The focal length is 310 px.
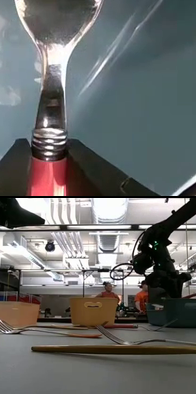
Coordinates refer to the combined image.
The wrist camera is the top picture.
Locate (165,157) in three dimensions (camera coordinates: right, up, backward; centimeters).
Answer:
(3.0, -2.8, -15.2)

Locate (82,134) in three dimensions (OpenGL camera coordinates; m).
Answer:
(-0.010, -0.023, -0.198)

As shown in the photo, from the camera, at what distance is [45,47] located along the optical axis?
9.5cm

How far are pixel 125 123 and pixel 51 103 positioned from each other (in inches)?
3.32

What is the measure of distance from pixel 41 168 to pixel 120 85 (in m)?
0.10

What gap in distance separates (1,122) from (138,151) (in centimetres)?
8.8

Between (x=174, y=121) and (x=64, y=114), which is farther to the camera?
(x=174, y=121)

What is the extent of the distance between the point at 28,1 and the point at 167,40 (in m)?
0.10

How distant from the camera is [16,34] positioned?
0.16 meters

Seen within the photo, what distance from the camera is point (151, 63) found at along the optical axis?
0.17m

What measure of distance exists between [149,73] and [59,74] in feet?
0.28

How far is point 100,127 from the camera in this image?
188mm

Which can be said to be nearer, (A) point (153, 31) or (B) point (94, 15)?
(B) point (94, 15)

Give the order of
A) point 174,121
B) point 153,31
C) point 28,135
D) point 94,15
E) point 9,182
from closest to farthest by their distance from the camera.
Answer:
point 9,182
point 94,15
point 174,121
point 153,31
point 28,135

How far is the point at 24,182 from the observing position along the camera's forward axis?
0.235 ft

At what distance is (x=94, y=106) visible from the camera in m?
0.20

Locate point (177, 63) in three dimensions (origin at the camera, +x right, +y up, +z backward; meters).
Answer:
(0.037, 0.017, -0.162)

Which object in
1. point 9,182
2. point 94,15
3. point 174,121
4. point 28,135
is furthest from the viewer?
point 28,135

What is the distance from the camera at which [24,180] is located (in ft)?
0.24

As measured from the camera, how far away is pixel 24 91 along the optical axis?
0.607 feet

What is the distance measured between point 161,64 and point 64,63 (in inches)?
3.29

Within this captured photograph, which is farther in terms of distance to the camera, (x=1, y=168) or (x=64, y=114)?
(x=64, y=114)

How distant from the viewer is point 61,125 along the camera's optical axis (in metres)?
0.10
